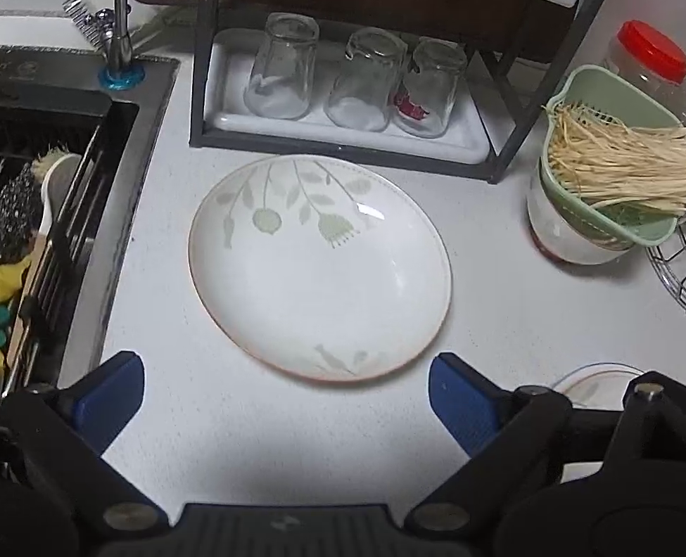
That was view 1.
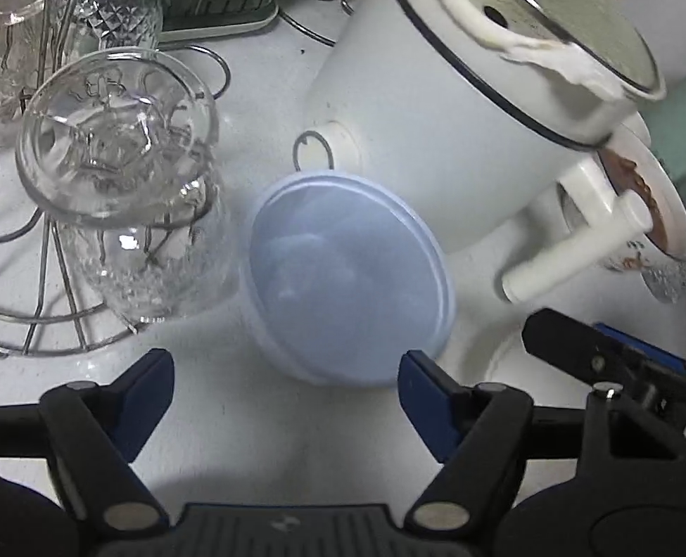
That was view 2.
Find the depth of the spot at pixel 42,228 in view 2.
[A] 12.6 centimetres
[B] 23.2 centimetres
B
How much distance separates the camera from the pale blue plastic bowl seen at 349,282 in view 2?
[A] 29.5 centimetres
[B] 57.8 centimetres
A
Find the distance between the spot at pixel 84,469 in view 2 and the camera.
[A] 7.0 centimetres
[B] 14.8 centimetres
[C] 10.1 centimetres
A
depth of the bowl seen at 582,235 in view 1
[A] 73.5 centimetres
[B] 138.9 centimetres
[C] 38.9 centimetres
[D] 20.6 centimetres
C
